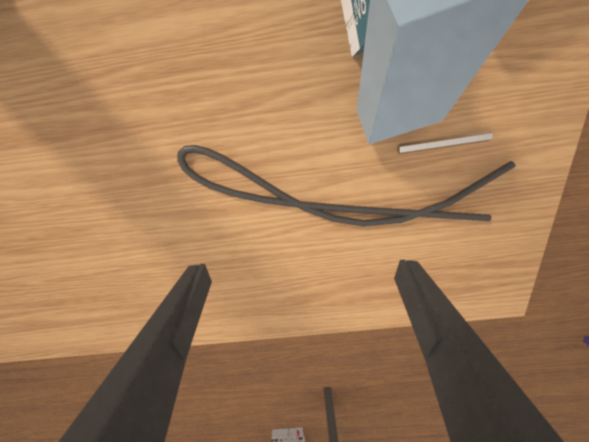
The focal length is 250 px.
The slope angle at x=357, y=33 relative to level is 90°.
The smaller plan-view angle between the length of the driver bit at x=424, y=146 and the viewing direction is 82°.
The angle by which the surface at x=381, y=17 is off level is 90°.
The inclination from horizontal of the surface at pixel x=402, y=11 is 34°.
